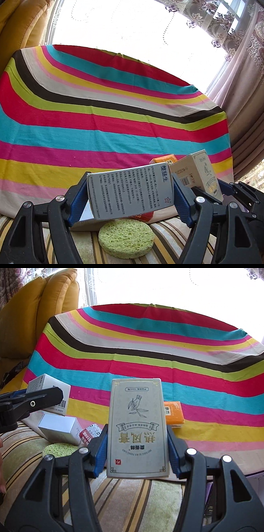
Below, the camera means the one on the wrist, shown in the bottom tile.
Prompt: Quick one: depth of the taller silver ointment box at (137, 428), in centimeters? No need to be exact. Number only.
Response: 10

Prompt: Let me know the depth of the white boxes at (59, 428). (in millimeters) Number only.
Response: 192

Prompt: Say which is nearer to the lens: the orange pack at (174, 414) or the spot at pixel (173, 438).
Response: spot at pixel (173, 438)

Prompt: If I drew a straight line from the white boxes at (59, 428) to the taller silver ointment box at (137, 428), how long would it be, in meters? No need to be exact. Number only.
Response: 0.16

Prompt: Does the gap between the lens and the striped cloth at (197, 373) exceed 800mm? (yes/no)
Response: No

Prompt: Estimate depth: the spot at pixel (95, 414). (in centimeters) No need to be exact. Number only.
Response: 26

